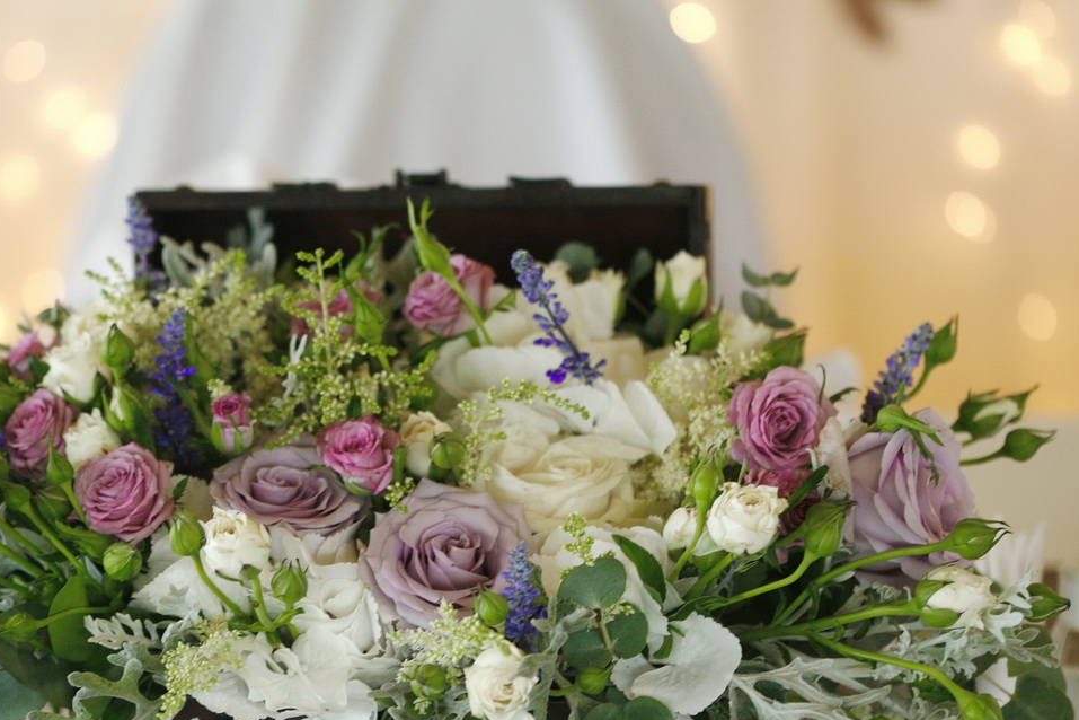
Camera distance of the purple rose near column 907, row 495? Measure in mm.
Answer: 925 mm.
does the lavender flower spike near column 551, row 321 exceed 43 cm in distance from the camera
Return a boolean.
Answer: True
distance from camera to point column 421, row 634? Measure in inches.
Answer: 35.5 in.
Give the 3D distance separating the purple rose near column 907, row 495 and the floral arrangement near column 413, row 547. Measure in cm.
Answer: 19.2 cm.
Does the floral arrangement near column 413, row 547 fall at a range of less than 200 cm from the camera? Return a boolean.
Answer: True
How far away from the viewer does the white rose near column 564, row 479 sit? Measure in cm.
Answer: 96.0 cm.
